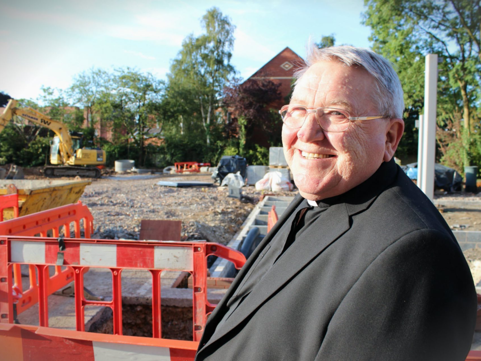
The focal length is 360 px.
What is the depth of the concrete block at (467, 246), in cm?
707.8
